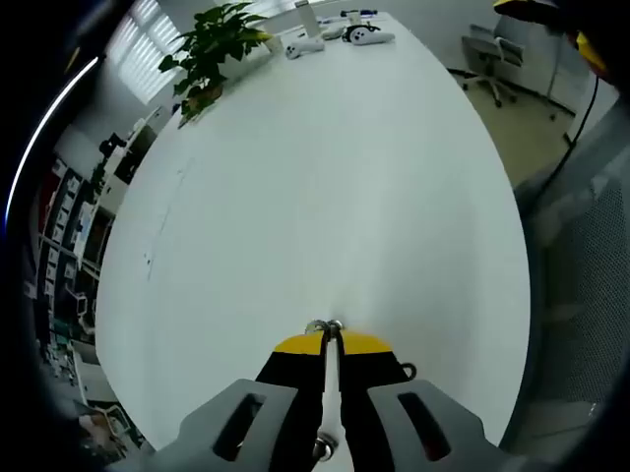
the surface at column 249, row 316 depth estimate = 0.207 meters
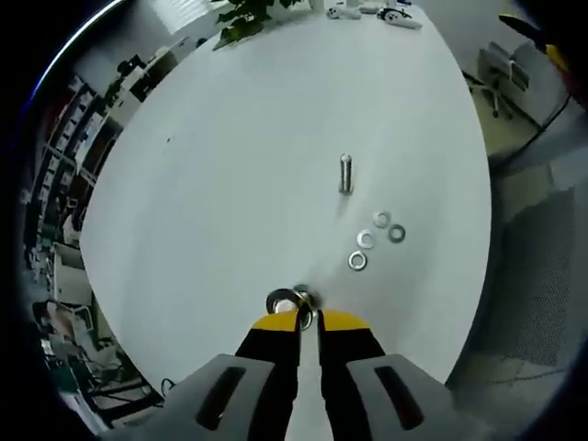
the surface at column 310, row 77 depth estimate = 0.285 meters
